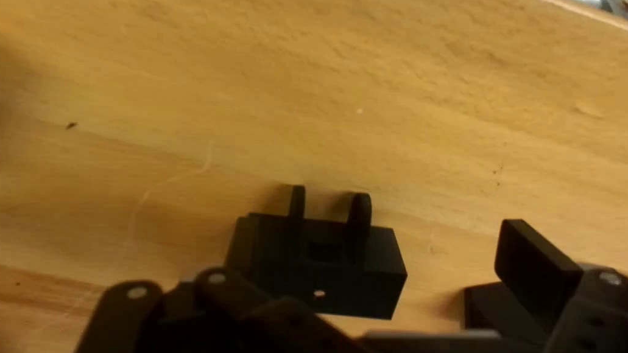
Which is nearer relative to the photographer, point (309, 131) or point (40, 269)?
point (309, 131)

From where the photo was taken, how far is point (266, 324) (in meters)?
0.09

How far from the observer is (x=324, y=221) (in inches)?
9.00

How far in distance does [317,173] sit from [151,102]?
0.08m

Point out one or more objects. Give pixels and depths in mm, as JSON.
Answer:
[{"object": "pronged black block", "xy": [329, 276], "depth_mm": 205}]

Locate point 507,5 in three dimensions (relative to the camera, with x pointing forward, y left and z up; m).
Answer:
(0.182, -0.077, 0.069)

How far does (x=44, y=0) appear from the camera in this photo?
17.1cm

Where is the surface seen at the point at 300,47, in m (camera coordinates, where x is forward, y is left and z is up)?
(0.186, 0.006, 0.054)

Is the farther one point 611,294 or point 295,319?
point 611,294

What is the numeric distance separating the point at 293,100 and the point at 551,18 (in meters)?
0.11

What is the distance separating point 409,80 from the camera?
196mm

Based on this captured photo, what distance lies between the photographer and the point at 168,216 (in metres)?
0.23

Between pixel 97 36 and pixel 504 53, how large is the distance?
170 mm

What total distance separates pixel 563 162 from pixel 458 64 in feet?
0.25

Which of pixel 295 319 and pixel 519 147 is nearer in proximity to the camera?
pixel 295 319

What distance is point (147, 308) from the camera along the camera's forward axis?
0.10 m

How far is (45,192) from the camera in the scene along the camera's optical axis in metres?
0.22

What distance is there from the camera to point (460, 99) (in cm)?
20.1
